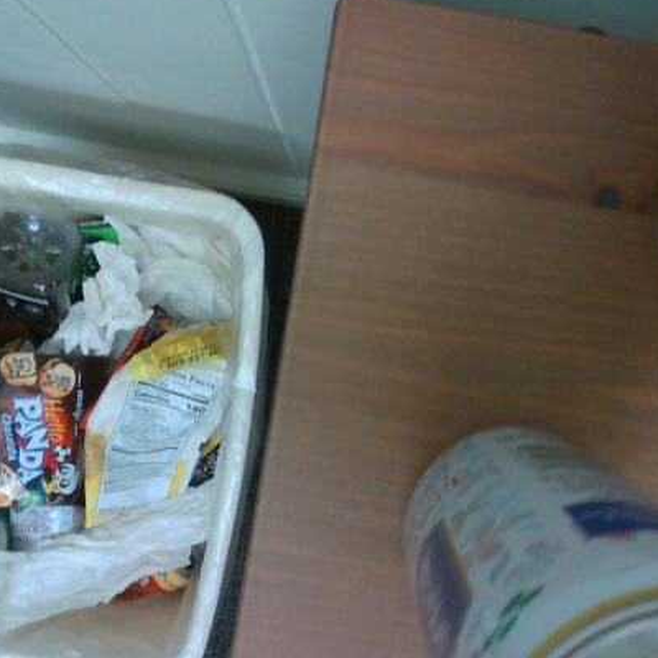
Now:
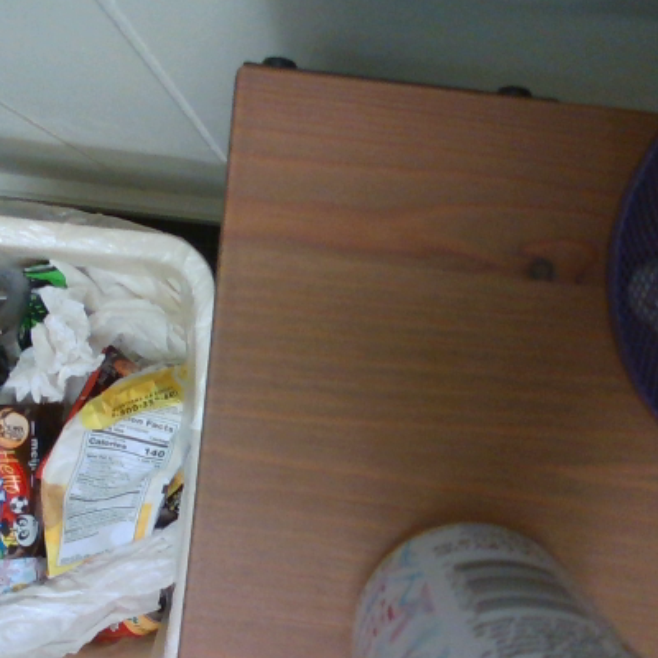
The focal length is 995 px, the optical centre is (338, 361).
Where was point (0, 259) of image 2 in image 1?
[58, 212]
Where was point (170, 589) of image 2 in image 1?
[201, 546]
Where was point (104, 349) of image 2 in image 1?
[151, 306]
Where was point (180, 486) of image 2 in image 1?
[216, 445]
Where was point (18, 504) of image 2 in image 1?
[62, 452]
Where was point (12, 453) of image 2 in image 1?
[58, 402]
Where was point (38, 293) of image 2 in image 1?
[91, 248]
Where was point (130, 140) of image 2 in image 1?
[191, 102]
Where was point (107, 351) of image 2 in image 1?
[154, 308]
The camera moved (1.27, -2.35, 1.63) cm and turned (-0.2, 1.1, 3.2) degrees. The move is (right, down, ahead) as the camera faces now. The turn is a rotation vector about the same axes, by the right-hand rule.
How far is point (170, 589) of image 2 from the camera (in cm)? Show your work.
Same point in image 1: (201, 546)
Lens distortion: small
Without the rotation = (201, 546) rotated by (0.2, -1.1, -3.2) degrees = (192, 551)
Disparity in y = 551 - 589 = -38 px
Pixels from centre = 551 - 361 = 190 px
Depth = (focal length * move down - pixels from centre * move ahead) / disparity = (995 * (-2.35) - 190 * 1.63) / (-38) = (-2338.25 - 309.7) / (-38) = -2647.95 / (-38) = 69.7 cm
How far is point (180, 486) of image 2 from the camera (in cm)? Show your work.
Same point in image 1: (216, 445)
Lens distortion: small
Without the rotation = (216, 445) rotated by (0.2, -1.1, -3.2) degrees = (201, 449)
Disparity in y = 449 - 486 = -37 px
Pixels from centre = 449 - 361 = 88 px
Depth = (focal length * move down - pixels from centre * move ahead) / disparity = (995 * (-2.35) - 88 * 1.63) / (-37) = (-2338.25 - 143.44) / (-37) = -2481.69 / (-37) = 67.1 cm
